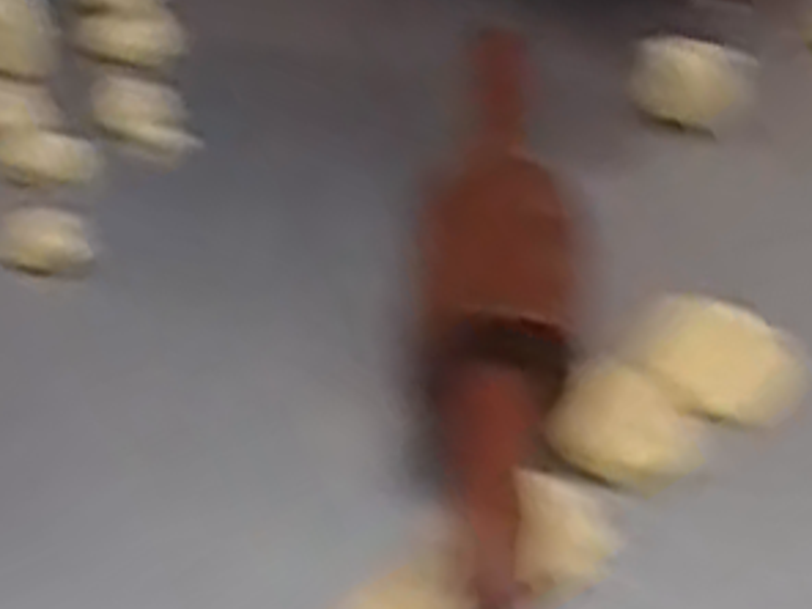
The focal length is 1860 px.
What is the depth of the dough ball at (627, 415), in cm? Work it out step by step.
Edge pixels: (564, 394), (699, 466)
Actual size ≈ 5.1 cm
Size in pixels = √((699 − 564)² + (466 − 394)²) = 153 px
Depth = focal length × actual size / size in pixels = 1860 × 5.1 / 153 = 62.0 cm
